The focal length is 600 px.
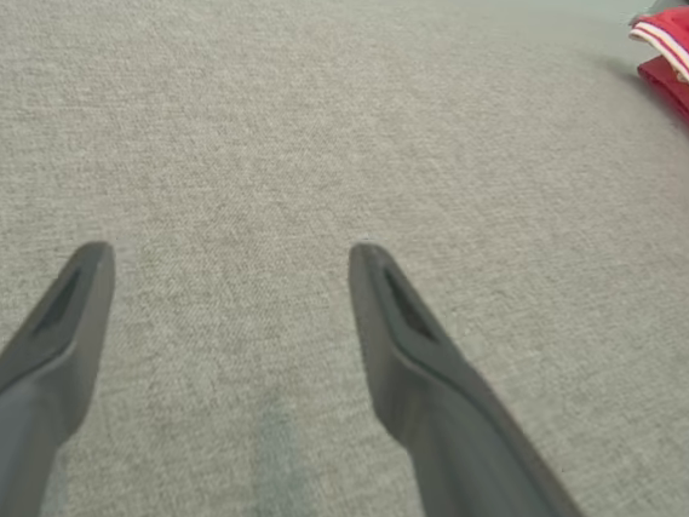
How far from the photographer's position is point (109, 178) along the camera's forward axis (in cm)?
14.5

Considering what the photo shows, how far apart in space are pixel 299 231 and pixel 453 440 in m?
0.094

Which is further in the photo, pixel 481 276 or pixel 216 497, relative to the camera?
pixel 481 276

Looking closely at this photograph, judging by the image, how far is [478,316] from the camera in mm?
175

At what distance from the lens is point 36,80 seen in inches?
6.11

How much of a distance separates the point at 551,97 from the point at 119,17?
20.4 cm

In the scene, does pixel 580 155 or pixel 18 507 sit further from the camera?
pixel 580 155

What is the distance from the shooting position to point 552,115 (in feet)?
0.946

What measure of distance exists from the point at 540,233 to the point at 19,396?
0.602 ft

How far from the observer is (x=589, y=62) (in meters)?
0.362

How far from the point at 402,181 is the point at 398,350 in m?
0.118

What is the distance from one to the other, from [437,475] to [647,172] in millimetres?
250

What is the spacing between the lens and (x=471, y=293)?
180 millimetres

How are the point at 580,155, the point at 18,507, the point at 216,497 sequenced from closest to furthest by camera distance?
1. the point at 18,507
2. the point at 216,497
3. the point at 580,155

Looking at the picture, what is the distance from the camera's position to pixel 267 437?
0.122 metres

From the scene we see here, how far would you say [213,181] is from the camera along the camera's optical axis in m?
0.161

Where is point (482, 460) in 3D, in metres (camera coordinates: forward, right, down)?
(0.076, 0.016, 0.024)

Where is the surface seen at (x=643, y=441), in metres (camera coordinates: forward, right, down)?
(0.175, 0.077, 0.048)

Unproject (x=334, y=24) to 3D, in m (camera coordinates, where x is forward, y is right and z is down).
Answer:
(0.259, -0.004, -0.101)

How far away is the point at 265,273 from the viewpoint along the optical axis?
14.9cm

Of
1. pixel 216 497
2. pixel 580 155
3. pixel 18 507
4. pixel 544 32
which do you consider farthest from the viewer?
pixel 544 32

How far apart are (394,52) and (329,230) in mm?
125

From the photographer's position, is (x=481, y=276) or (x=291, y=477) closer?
(x=291, y=477)
